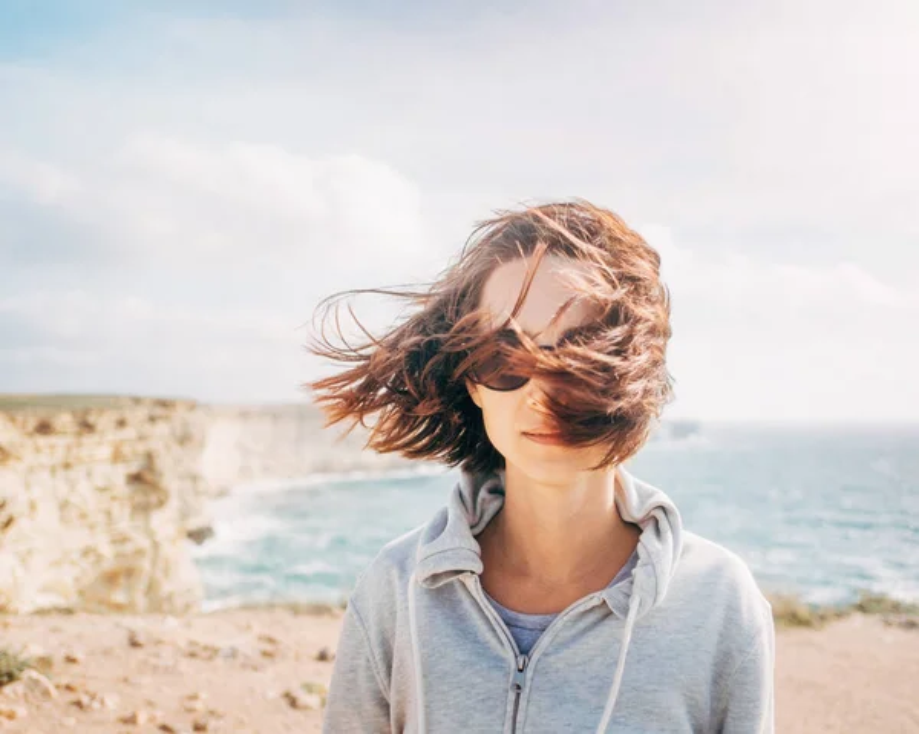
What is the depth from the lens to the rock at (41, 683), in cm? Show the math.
Opposite edges: (22, 674), (58, 695)
Actual size parallel to the image plane ≈ 28.6 cm
Apparent size = √((58 − 22)² + (695 − 674)²) = 42 px
Focal length ≈ 720 px
Depth = focal length × actual size / apparent size = 720 × 28.6 / 42 = 490.3 cm
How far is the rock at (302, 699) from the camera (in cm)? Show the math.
Opposite edges: (283, 698), (322, 700)
Actual size parallel to the image plane ≈ 32.1 cm
Apparent size = √((322 − 283)² + (700 − 698)²) = 39 px
Depth = focal length × actual size / apparent size = 720 × 32.1 / 39 = 592.6 cm
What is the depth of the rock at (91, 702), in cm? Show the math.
Opposite edges: (70, 701), (117, 701)
Actual size parallel to the image plane ≈ 32.3 cm
Apparent size = 117 − 70 = 47 px
Depth = focal length × actual size / apparent size = 720 × 32.3 / 47 = 494.8 cm
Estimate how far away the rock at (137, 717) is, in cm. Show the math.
Opposite edges: (118, 719), (158, 716)
Actual size parallel to the image plane ≈ 26.7 cm
Apparent size = √((158 − 118)² + (719 − 716)²) = 40 px
Depth = focal length × actual size / apparent size = 720 × 26.7 / 40 = 480.6 cm
